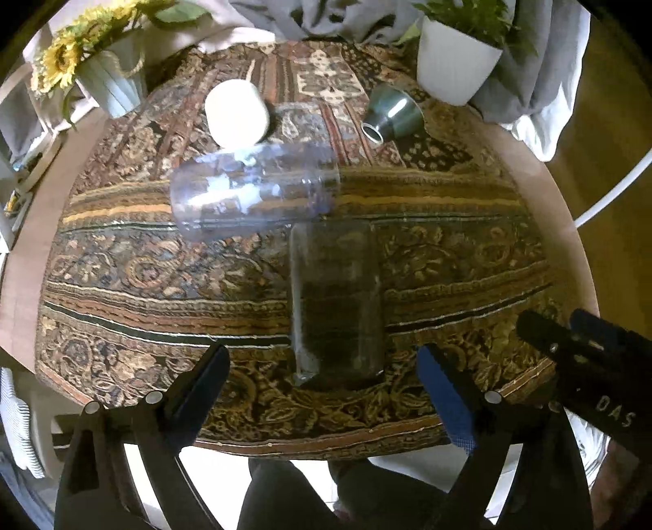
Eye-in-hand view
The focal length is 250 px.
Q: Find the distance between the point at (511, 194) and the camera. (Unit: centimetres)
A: 26.4 cm
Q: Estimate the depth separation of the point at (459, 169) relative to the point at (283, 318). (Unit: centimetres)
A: 7.8 cm
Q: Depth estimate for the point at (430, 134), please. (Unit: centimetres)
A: 28.3 cm
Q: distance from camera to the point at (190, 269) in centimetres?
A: 18.9 cm
